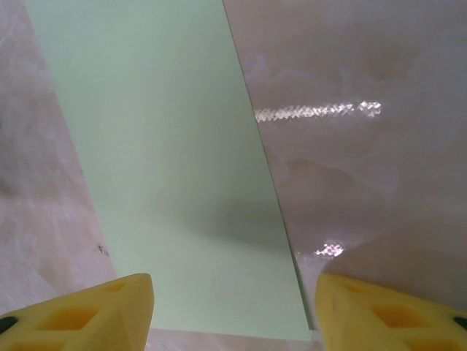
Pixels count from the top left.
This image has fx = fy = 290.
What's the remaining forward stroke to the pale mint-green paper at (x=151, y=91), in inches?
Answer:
1.7 inches or so.
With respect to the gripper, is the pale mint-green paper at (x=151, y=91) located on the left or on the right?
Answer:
Pretty sure it's left.
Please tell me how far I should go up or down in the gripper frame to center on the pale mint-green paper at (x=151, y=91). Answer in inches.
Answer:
It's 2.2 inches up in the gripper's frame.
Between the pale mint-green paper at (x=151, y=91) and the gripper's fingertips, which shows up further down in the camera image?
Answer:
The gripper's fingertips are further down in the camera image.
